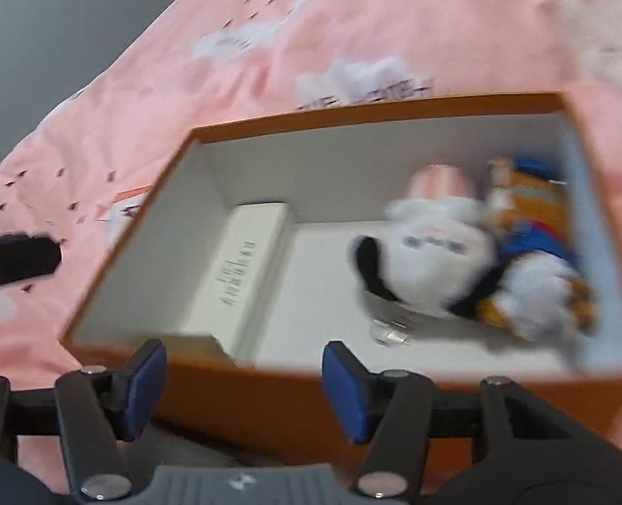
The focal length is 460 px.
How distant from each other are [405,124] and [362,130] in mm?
34

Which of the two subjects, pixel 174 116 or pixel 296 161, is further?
pixel 174 116

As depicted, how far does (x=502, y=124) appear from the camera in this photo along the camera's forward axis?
0.315 m

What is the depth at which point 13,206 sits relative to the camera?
516 millimetres

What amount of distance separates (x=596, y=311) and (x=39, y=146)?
69.1 centimetres

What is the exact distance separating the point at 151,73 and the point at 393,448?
0.713m

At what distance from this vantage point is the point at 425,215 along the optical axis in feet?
1.024

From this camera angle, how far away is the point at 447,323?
32.4 centimetres

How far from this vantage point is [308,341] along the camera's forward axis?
34.7 cm

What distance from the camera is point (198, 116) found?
1.733 feet

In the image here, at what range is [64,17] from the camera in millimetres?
1324

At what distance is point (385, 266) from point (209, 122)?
0.306m

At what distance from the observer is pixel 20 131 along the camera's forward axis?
1.281 meters

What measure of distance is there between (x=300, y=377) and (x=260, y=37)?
0.593 metres

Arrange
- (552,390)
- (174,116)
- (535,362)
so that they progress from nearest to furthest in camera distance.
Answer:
1. (552,390)
2. (535,362)
3. (174,116)

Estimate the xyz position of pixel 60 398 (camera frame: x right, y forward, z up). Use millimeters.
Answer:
(-47, 77, -29)

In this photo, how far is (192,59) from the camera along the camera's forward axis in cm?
63.2

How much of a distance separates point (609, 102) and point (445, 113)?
0.185 metres

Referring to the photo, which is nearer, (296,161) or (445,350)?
(445,350)

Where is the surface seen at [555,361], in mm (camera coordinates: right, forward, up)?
(166, 279, -73)

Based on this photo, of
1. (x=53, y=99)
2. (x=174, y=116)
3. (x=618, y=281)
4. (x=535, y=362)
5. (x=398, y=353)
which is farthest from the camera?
(x=53, y=99)

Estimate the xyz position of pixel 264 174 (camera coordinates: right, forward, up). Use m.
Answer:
(-0.040, 0.403, 0.068)

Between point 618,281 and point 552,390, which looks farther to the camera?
point 618,281
